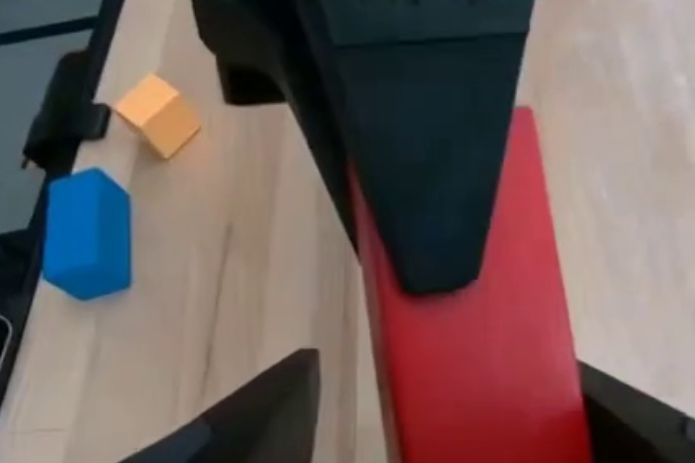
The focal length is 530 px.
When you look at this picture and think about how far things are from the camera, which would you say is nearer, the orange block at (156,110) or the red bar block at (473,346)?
The red bar block

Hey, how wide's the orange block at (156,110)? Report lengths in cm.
Approx. 4.1 cm

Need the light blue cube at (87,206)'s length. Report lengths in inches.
Approx. 2.6 in

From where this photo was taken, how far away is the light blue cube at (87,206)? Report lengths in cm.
Approx. 26.6 cm

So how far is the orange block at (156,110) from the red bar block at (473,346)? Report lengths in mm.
Approx. 276 mm

